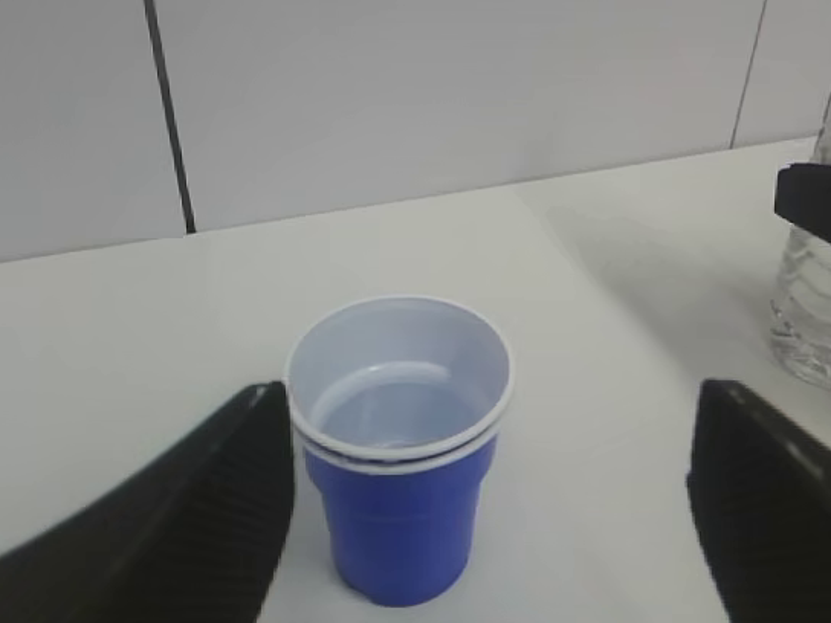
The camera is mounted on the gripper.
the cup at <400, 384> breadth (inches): 2.3
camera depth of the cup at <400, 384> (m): 0.262
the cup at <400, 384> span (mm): 97
